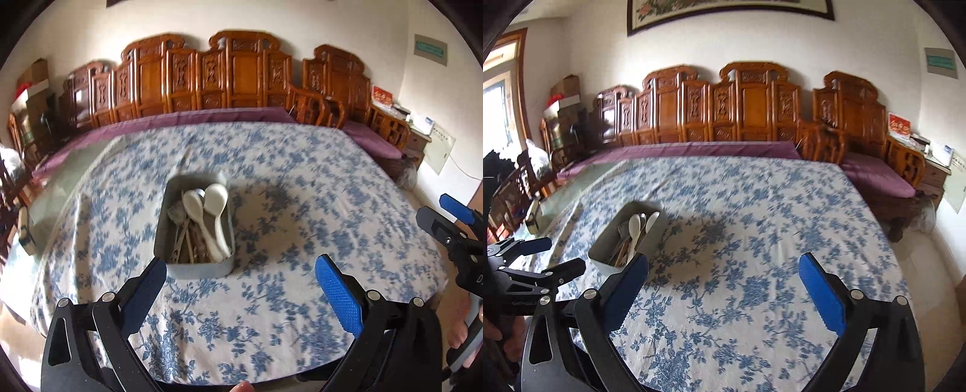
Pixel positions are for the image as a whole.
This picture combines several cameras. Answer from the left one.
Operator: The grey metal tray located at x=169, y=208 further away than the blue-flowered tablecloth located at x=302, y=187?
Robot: No
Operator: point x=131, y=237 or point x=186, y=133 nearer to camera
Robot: point x=131, y=237
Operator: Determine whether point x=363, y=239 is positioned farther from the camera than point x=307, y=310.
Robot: Yes
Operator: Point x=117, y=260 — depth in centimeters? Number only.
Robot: 27.9
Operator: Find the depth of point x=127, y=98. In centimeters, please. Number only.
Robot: 106.0
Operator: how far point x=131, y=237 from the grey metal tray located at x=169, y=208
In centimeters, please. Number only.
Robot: 10.0
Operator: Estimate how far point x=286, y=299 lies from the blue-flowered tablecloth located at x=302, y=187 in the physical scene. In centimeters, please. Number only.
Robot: 27.8
